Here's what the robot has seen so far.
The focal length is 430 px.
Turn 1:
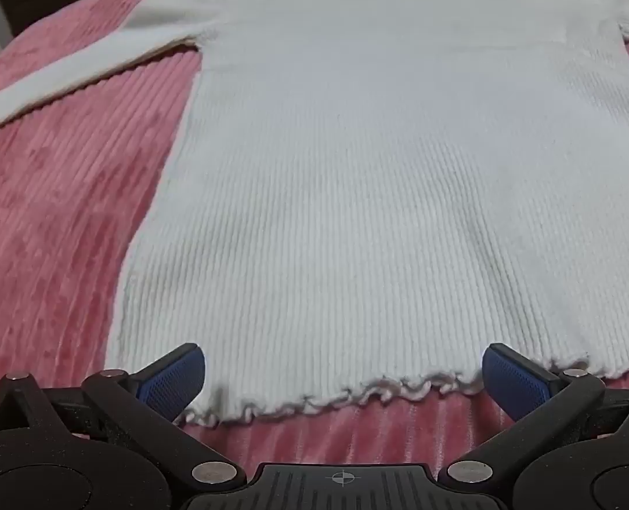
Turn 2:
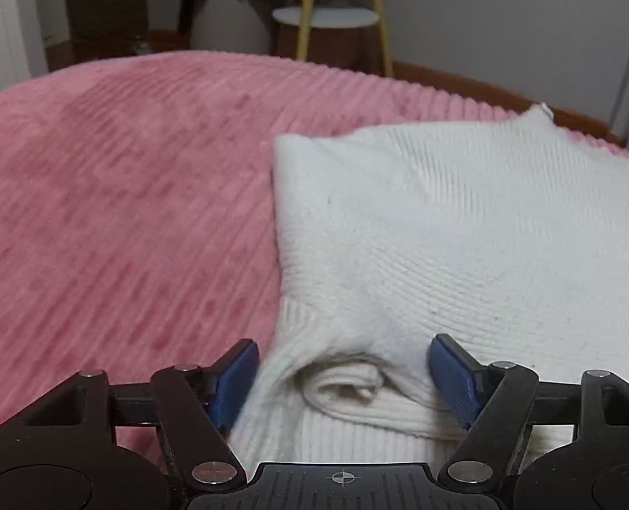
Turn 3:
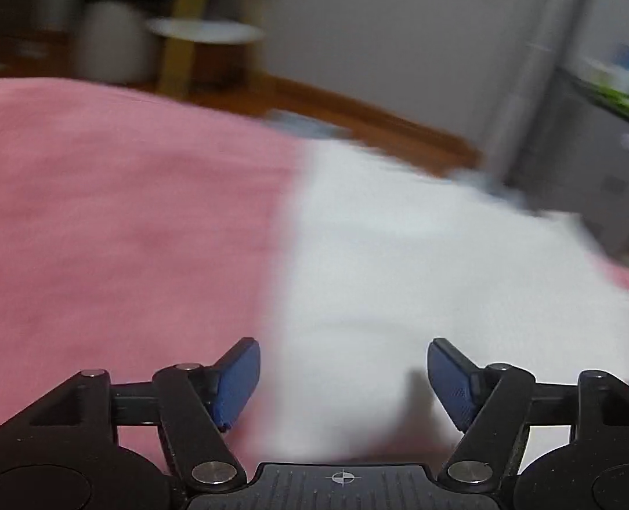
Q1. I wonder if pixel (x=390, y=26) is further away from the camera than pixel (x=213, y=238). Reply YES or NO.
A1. YES

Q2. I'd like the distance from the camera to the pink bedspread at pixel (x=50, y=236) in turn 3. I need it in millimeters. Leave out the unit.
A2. 276

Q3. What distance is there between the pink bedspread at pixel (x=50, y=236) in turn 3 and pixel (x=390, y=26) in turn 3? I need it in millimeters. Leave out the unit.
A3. 1610

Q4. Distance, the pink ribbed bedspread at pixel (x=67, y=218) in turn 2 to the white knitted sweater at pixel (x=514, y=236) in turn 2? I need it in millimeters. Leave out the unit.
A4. 252

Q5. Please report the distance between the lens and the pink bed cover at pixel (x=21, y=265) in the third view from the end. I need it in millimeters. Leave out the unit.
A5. 246

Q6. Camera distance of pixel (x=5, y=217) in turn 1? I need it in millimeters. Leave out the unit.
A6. 283

